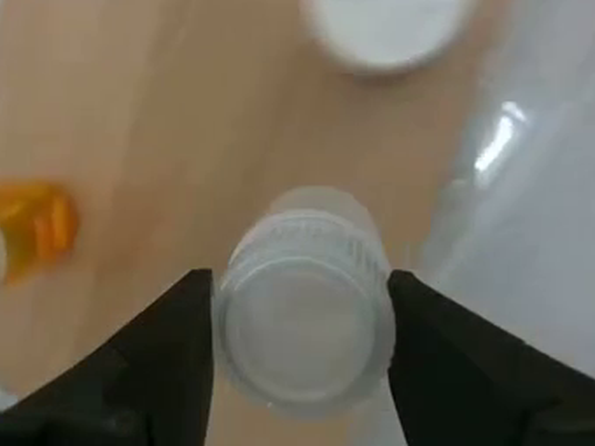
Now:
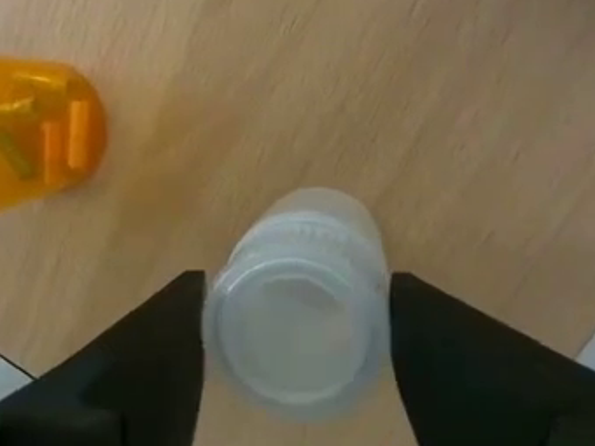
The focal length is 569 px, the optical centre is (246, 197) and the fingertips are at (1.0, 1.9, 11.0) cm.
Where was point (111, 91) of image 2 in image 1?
[76, 192]
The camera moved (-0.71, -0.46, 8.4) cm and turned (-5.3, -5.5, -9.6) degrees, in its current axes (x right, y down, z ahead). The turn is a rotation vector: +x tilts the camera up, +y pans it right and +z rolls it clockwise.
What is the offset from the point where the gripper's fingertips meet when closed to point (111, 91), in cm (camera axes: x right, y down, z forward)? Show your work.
Same point in image 1: (76, 192)
Lens distortion: small
Without the rotation = (76, 192) rotated by (5.3, 5.5, 9.6) degrees = (140, 117)
Disparity in x = 140 - 111 = 29 px
Pixels from centre = 140 - 246 = -106 px
Depth = (focal length × move right - pixels from centre × move ahead) / disparity = (569 × (-0.71) - (-106) × 8.4) / 29 = (-403.99 - (-890.4)) / 29 = 486.41 / 29 = 16.8 cm
Right of the camera = (x - centre x) × depth / focal length = (111 - 246) × 16.8 / 569 = -4.0 cm
Down from the camera = (y - centre y) × depth / focal length = (91 - 197) × 16.8 / 569 = -3.1 cm
From the fingertips = (right, down, depth) - fingertips = (-4.0, -3.1, 16.8) - (1.0, 1.9, 11.0) = (-5.0, -5.0, 5.8) cm
Between the fingers? no
